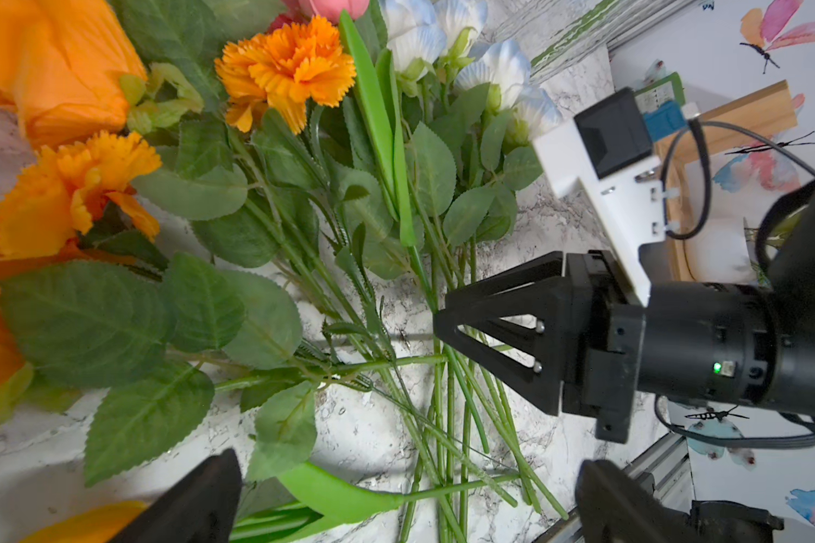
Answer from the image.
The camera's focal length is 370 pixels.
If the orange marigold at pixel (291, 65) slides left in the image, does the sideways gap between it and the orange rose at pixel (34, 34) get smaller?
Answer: Yes
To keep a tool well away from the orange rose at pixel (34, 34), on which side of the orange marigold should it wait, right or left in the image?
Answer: Right
